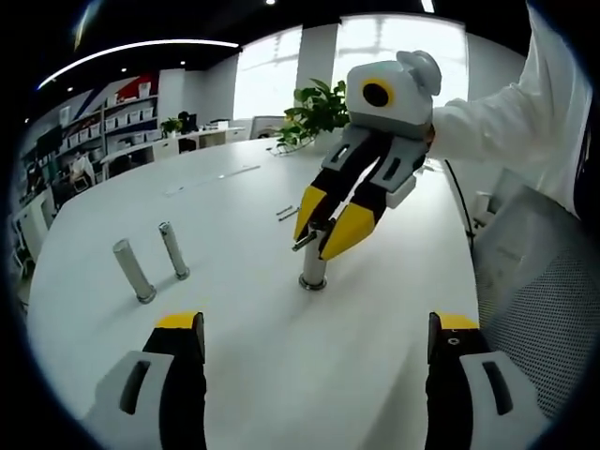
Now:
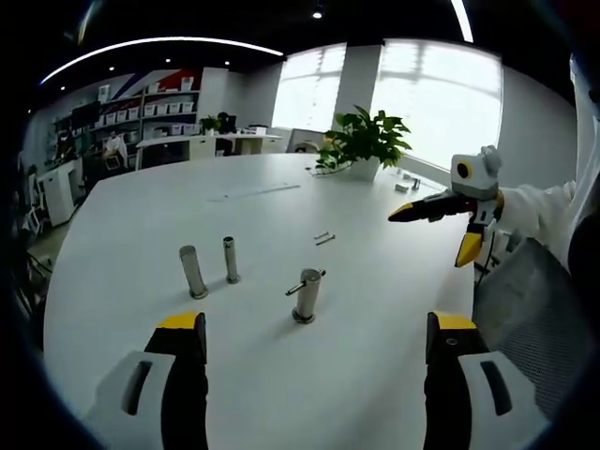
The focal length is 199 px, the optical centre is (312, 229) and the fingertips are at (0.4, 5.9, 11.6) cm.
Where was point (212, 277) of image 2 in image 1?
[161, 274]
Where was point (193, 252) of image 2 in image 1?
[128, 248]
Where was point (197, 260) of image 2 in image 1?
[134, 257]
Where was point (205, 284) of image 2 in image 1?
[152, 284]
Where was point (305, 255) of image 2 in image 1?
[267, 233]
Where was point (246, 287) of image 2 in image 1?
[197, 280]
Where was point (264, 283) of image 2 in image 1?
[220, 272]
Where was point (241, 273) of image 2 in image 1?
[189, 265]
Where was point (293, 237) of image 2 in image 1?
[254, 217]
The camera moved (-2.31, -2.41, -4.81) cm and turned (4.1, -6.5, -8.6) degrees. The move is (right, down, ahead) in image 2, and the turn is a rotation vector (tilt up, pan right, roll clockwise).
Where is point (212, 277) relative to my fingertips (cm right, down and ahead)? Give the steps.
Match in image 1: (161, 274)
Lens distortion: too large to triangulate
Depth by eye ≈ 23.9 cm
Right of the camera ≈ -13.6 cm
Down from the camera ≈ 6.5 cm
Offset = (right, down, depth) − fingertips = (-13.6, 6.5, 23.9) − (0.4, 5.9, 11.6) = (-14.0, 0.6, 12.3) cm
Between the fingers? no
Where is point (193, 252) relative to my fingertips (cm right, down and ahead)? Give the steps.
Match in image 1: (128, 248)
Lens distortion: too large to triangulate
Depth by eye ≈ 18.2 cm
Right of the camera ≈ -12.6 cm
Down from the camera ≈ 2.5 cm
Offset = (right, down, depth) − fingertips = (-12.6, 2.5, 18.2) − (0.4, 5.9, 11.6) = (-13.0, -3.4, 6.6) cm
Between the fingers? no
